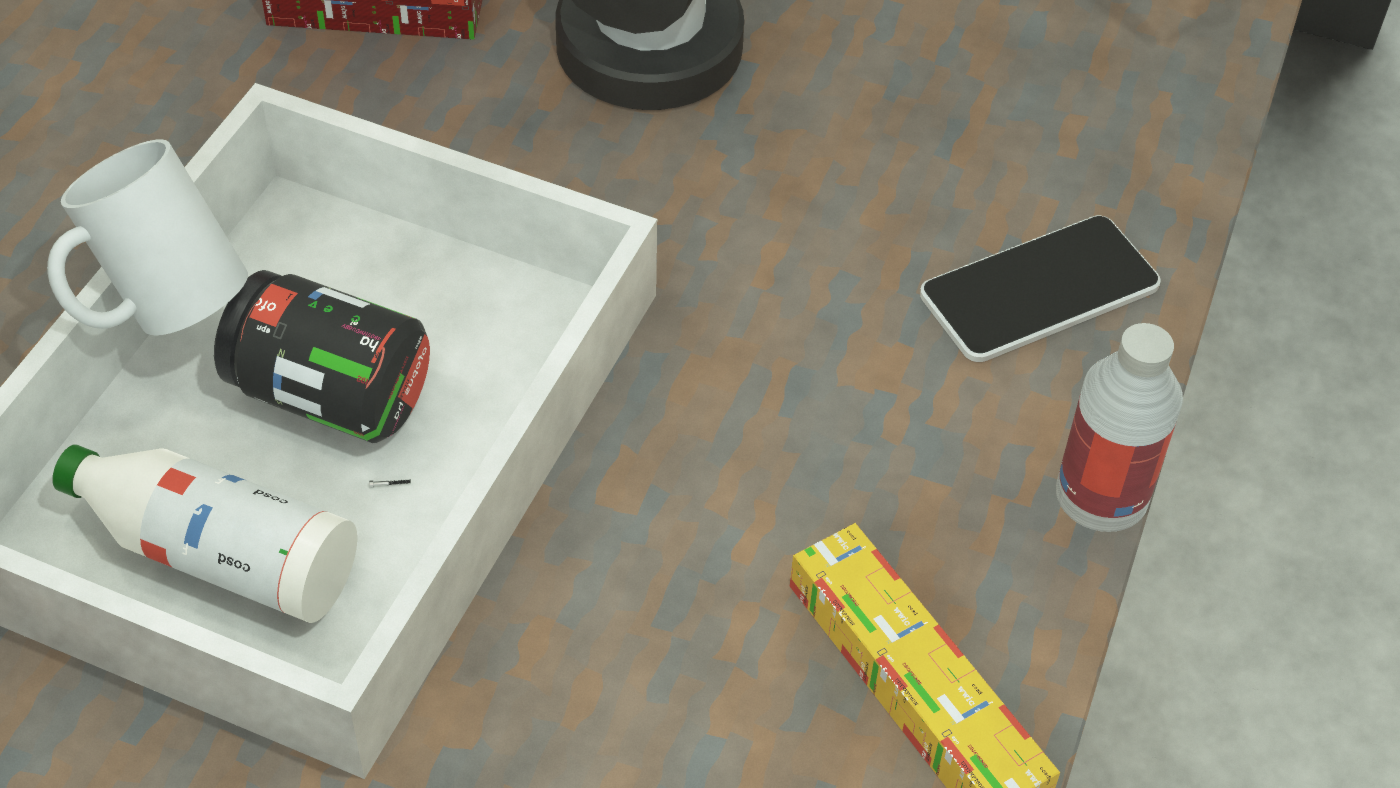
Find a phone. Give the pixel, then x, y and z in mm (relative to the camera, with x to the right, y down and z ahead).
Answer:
(1039, 288), at (230, -71, 1414)

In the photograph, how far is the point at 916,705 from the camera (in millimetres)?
1179

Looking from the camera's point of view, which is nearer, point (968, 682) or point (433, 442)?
point (968, 682)

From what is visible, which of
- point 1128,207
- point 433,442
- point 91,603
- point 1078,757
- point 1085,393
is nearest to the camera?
point 91,603

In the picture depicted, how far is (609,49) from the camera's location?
1.511m

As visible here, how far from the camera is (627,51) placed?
1.511m

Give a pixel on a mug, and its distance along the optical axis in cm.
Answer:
(147, 242), 124.9 cm

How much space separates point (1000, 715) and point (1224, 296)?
1266 millimetres

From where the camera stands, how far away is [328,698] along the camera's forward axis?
1.126m

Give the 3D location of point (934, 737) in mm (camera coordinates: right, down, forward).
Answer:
(131, 192, 1170)

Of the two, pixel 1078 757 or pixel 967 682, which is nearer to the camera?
pixel 967 682

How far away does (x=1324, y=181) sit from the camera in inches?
96.55

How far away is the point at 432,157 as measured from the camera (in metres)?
1.382

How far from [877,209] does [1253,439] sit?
89.2cm

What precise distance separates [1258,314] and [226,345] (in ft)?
4.516

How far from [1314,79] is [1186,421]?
0.585m

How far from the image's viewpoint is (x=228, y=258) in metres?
1.288

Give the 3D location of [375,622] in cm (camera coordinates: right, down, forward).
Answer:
(-19.3, 13.6, 124.1)

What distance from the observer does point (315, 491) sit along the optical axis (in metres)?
1.299
